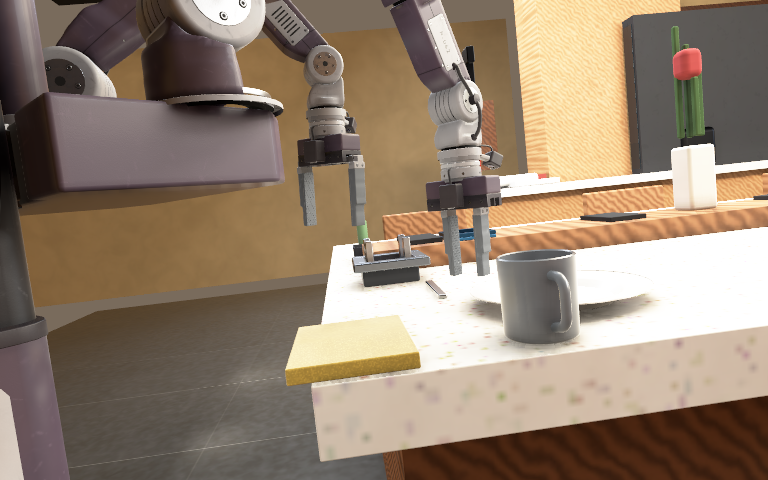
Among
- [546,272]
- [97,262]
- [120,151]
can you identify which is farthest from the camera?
[97,262]

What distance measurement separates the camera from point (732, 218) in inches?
51.20

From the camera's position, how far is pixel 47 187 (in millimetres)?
413

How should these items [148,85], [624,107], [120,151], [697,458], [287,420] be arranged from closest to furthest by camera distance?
[120,151], [148,85], [697,458], [287,420], [624,107]

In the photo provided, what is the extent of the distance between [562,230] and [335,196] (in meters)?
6.164

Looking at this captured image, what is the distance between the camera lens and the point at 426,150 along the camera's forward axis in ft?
24.130

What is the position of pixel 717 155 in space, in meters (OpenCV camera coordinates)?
(2.664, -0.675, 4.006)

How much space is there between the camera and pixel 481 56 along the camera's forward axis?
7326mm

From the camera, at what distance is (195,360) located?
11.549 feet

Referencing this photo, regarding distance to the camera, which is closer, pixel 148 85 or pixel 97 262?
pixel 148 85

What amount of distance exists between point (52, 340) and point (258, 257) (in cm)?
294.0

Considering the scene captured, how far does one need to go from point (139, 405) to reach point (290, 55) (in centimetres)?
255.2

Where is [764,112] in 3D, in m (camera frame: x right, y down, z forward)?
(3.045, -1.020, 4.015)

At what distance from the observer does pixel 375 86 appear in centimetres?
722.5

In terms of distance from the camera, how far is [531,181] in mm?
3920

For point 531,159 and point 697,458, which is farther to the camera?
point 531,159

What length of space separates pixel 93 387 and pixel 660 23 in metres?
4.810

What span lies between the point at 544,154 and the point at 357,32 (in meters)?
4.154

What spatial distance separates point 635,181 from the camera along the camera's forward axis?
12.213ft

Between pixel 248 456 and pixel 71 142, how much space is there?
1.923 metres

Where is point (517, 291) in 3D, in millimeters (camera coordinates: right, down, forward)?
(149, 57, 559)

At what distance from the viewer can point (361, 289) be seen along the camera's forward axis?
1.034 m
